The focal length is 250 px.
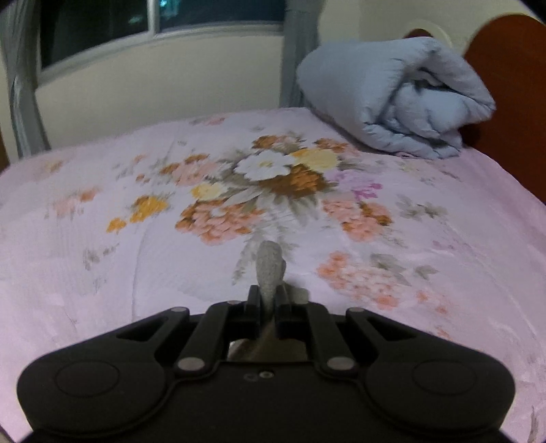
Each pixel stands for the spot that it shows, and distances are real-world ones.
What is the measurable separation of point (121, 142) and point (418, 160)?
0.884 m

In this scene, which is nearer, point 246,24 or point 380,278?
point 380,278

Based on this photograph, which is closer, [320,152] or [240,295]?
[240,295]

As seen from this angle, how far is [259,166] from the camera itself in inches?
19.49

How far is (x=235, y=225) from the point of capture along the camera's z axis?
0.346 metres

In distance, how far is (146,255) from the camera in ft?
0.983

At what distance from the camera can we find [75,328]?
0.683ft

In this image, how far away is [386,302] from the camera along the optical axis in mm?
247

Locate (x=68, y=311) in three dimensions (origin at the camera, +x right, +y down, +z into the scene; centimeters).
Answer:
(-23.9, 9.3, 22.3)

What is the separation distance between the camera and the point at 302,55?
43.52 inches

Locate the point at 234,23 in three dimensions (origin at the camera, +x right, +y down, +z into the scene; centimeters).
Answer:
(-19.1, -117.2, 103.7)

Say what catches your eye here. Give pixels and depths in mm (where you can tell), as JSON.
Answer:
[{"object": "rolled pale-blue quilt", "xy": [392, 99], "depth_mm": 465}, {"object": "pants", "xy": [269, 265]}, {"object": "bedspread", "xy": [102, 273], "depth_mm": 273}]

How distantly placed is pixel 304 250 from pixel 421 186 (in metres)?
0.325

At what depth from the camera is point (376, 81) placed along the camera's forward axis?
1.426 feet

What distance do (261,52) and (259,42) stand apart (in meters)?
0.063

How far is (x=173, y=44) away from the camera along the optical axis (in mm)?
1000

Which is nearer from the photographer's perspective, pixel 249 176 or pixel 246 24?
pixel 249 176

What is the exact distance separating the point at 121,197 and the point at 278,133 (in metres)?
0.447
